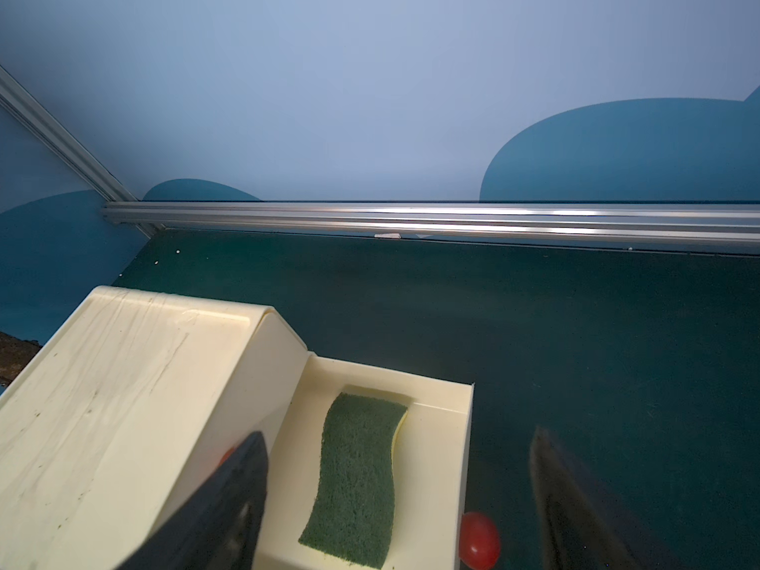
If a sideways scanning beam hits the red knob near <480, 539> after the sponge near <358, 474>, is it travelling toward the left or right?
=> Right.
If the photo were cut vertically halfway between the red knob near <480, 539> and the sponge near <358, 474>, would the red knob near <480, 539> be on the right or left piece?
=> Right.
